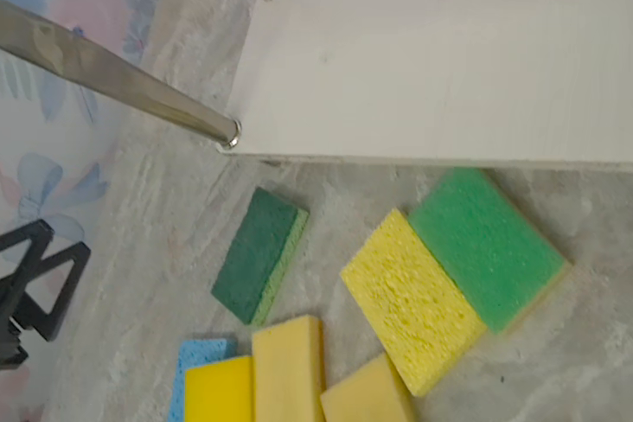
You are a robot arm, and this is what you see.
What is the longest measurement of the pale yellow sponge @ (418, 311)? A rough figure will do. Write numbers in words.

twelve centimetres

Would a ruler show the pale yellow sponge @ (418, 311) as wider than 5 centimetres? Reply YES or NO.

YES

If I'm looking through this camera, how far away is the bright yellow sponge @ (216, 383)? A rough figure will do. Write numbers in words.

fifty-four centimetres

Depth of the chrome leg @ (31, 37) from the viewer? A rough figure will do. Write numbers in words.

forty-four centimetres

